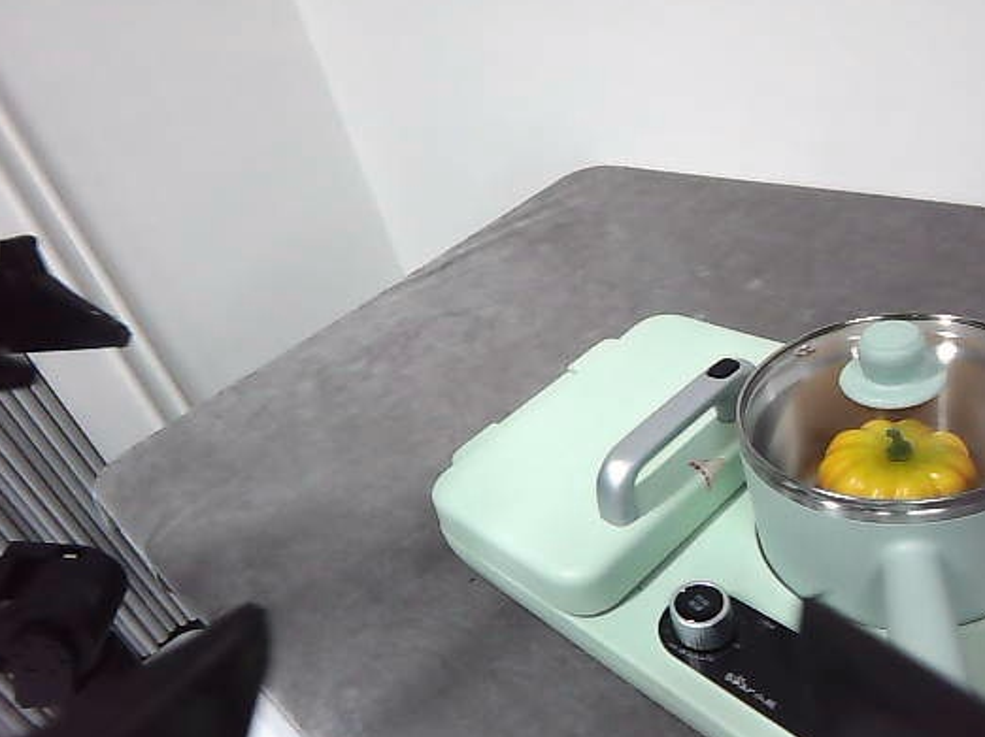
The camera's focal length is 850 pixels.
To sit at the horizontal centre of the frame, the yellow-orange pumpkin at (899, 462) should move left.
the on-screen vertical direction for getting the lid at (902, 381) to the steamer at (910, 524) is down
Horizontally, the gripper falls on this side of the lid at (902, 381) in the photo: left
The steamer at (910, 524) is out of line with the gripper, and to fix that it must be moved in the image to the left.
